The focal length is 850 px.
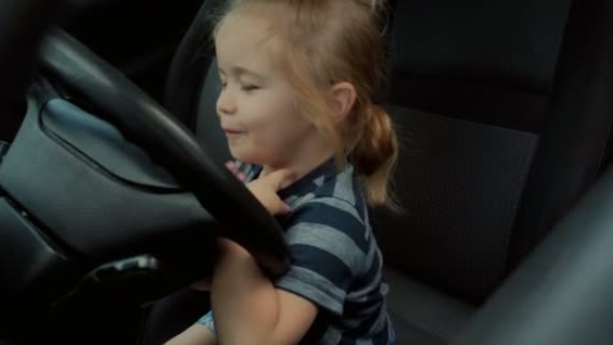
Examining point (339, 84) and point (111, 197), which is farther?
point (339, 84)

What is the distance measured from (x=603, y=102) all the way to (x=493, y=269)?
294 mm

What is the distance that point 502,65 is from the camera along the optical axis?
1.17 meters

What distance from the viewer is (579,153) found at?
102cm

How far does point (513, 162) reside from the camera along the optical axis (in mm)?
1165

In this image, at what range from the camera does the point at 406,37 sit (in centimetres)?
128

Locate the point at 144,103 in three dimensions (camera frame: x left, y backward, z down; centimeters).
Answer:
(13, -68, -6)

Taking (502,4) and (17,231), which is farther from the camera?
(502,4)

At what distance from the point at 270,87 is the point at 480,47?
1.24ft

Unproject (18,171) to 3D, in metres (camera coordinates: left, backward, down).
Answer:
(0.29, -0.85, 0.00)

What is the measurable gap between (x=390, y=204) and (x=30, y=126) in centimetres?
60

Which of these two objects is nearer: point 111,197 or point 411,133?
point 111,197

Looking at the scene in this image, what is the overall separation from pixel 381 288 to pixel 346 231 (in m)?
0.18

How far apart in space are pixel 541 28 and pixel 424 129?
0.23m

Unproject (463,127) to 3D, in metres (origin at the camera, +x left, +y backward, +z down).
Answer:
(-0.23, -1.22, -0.06)

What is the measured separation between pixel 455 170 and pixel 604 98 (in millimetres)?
268

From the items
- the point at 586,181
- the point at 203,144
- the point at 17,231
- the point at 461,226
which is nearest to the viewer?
the point at 203,144

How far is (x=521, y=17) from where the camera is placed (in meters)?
1.14

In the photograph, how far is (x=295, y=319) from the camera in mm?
875

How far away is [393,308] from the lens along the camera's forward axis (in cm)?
132

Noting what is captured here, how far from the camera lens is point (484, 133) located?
1201 millimetres

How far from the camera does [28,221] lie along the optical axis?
32.6 inches

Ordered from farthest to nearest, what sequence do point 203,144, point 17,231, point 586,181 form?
point 586,181 > point 17,231 > point 203,144
